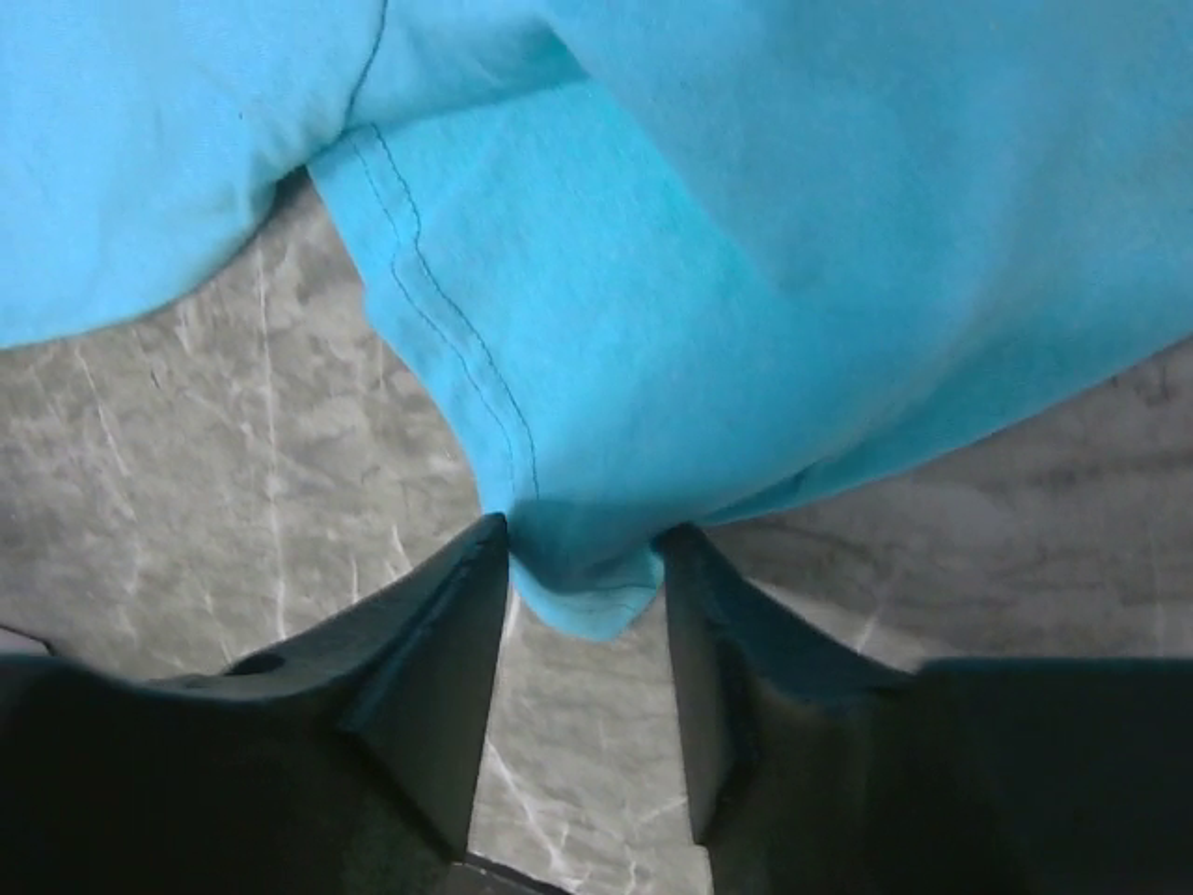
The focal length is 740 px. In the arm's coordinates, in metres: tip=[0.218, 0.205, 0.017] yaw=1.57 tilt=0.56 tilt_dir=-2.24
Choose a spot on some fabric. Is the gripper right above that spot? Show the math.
Fabric: pixel (705, 260)
Spot straight below the gripper: (585, 534)
Offset right in the image ≈ 0.020 m
Offset up in the image ≈ 0.058 m
Image right, in the arm's axes = (cos(yaw), sin(yaw)) = (cos(1.57), sin(1.57)) = (0.001, 1.000)
Image up, in the arm's axes = (-sin(yaw), cos(yaw)) = (-1.000, 0.001)
Move = offset right × image right + offset up × image up = 0.020 × (0.001, 1.000) + 0.058 × (-1.000, 0.001) = (-0.058, 0.020) m
New position = tip + move = (0.218, 0.205) + (-0.058, 0.020) = (0.160, 0.225) m
Length of the move = √((-0.058)² + 0.020²) = 0.061 m
Lined up (within 0.02 m)? 0.061 ≥ 0.02, so no
